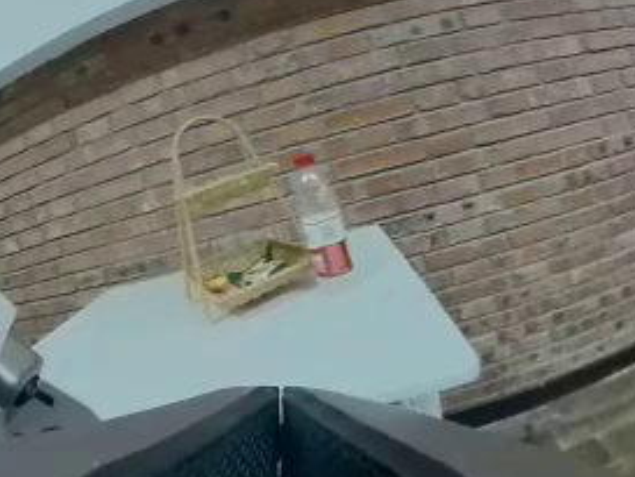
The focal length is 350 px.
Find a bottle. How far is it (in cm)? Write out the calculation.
Pixel: (319, 215)
Endpoints: (299, 155), (336, 275)
Size in the image = sqrt((336 - 299)**2 + (275 - 155)**2) = 126 px
Actual size ~ 19.2 cm
Depth = focal length * actual size / size in the image = 350 * 19.2 / 126 = 53.3 cm
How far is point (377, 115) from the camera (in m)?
0.835
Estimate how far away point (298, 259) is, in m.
0.626
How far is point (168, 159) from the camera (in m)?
0.908
